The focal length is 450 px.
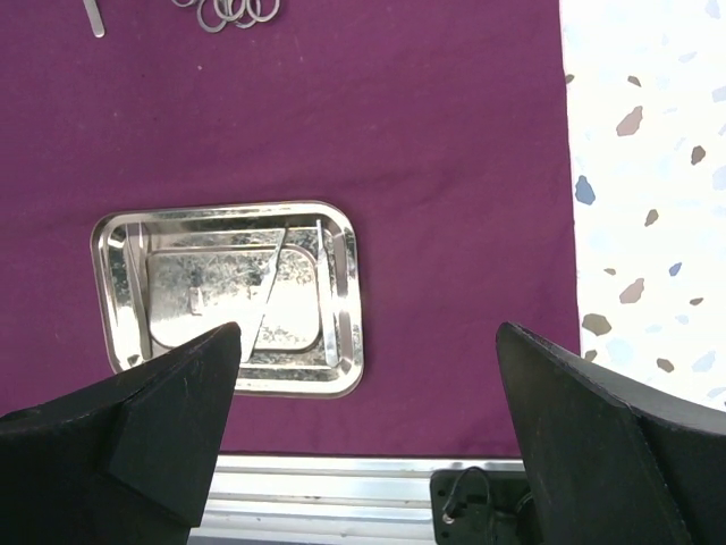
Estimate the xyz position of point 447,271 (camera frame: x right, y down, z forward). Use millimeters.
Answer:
(59, -6, 348)

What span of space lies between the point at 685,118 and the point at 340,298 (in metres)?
0.277

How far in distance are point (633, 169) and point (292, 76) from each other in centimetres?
26.0

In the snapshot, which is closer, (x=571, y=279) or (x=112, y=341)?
(x=571, y=279)

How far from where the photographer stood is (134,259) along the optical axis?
0.401 metres

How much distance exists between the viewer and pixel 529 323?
13.53 inches

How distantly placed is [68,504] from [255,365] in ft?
1.101

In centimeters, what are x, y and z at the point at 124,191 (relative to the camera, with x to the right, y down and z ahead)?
(-21.8, -7.7, 38.9)

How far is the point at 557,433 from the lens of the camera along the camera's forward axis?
102 millimetres

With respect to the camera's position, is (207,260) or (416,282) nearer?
(416,282)

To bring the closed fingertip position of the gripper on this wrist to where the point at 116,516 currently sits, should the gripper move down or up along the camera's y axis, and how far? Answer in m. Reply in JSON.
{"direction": "down", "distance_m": 0.024}

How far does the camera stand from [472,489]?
14.60 inches

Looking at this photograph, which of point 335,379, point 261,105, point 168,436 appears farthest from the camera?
point 335,379

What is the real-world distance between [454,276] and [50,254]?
1.238 ft

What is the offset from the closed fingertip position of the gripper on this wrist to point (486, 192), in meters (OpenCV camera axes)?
(0.086, -0.082, 0.182)

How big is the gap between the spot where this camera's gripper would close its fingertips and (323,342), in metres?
0.233

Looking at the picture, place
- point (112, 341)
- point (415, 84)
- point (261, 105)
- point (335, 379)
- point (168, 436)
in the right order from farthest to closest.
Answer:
point (112, 341) → point (335, 379) → point (261, 105) → point (415, 84) → point (168, 436)

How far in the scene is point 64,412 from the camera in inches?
2.94

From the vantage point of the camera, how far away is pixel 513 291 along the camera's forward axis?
0.341 meters

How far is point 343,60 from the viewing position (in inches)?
13.10

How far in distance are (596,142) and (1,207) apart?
52.3cm

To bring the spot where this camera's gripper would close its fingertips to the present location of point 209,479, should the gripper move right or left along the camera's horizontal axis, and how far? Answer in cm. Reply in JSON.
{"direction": "left", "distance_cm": 4.3}

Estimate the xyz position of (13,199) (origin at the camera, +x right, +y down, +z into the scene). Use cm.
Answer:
(-33.8, -7.6, 41.5)

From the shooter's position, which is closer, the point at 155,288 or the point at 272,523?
the point at 155,288

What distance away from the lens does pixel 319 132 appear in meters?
0.346

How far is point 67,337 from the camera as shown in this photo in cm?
43.4

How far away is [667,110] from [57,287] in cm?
53.4
